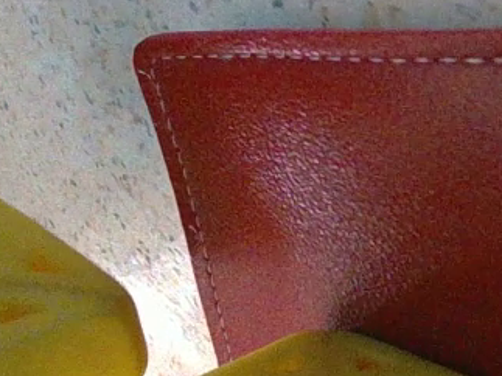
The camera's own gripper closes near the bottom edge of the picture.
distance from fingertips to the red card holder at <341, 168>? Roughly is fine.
3 centimetres.
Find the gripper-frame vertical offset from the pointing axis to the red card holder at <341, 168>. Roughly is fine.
3 centimetres up.
